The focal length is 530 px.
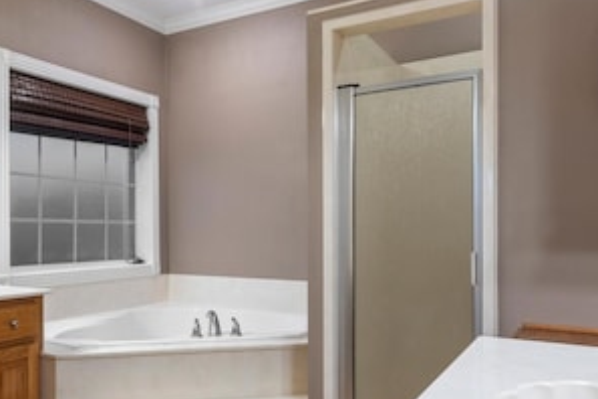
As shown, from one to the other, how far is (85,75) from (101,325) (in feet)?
4.85

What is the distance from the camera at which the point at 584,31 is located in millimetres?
2177

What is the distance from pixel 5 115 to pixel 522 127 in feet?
7.90

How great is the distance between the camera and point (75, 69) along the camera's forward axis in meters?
3.07

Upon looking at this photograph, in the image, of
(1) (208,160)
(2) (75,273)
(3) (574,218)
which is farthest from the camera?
(1) (208,160)

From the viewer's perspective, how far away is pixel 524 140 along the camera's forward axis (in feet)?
7.38

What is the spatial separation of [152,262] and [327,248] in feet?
5.25

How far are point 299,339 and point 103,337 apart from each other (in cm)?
120

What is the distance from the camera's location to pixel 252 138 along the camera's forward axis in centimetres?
349

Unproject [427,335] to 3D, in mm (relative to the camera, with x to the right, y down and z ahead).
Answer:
(549, 601, 2368)

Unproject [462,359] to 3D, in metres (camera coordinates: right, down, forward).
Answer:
(0.36, 0.37, 1.24)

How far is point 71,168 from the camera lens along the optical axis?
10.7 ft

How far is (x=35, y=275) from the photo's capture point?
2.79 meters

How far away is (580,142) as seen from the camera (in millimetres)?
2173

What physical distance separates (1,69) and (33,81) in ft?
0.70

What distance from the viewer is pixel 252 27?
11.5 ft

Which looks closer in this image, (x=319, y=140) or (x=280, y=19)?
(x=319, y=140)

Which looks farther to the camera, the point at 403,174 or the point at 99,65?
the point at 99,65

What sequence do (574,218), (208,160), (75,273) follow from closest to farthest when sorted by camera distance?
(574,218)
(75,273)
(208,160)

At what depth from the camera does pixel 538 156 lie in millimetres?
2225

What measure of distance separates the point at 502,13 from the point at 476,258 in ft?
3.24

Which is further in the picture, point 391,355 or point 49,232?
point 49,232

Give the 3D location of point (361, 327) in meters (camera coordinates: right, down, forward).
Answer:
(0.27, 0.59, 2.46)
